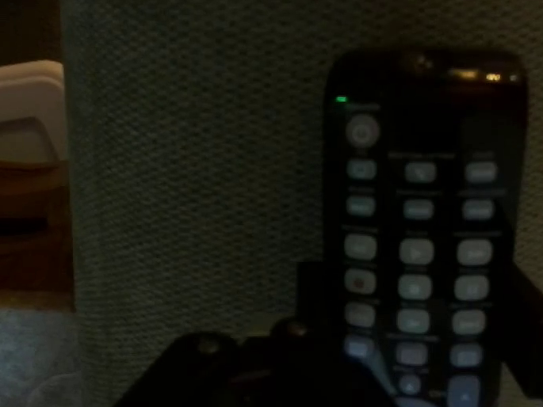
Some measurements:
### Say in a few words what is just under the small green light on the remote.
a round button

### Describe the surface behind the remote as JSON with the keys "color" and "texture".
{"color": "greyish green", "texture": "woven"}

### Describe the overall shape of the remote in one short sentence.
The remote is a long rectangle with rounded corners.

### distance the black remote at pixel (420, 229) and pixel (200, 5)
Give it in inches. Number only.
3.5

